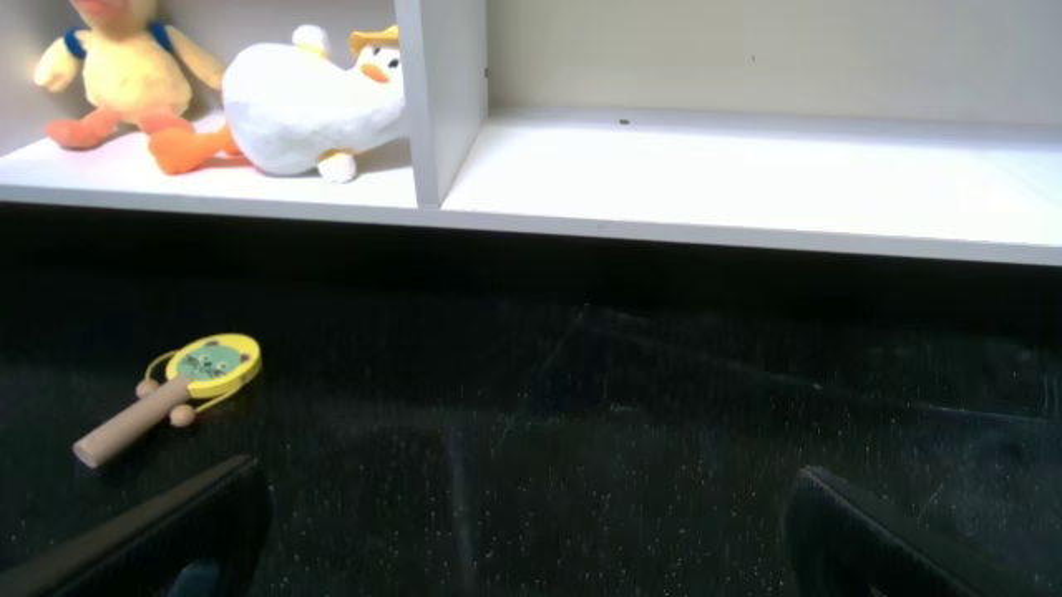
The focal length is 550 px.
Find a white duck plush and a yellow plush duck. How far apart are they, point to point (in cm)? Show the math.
White duck plush: at (316, 113), depth ≈ 30.8 cm
Yellow plush duck: at (126, 50), depth ≈ 37.4 cm
Offset in the image plane ≈ 17.1 cm
Depth offset = 37.4 - 30.8 = 6.6 cm
Straight-line distance = √(offset in the image plane² + depth offset²) = √(17.1² + 6.6²) = 18.3 cm
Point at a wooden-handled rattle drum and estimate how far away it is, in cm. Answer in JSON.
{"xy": [211, 367], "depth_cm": 31.6}
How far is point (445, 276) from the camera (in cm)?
41.3
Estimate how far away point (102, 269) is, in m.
0.419
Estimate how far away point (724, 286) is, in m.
0.405
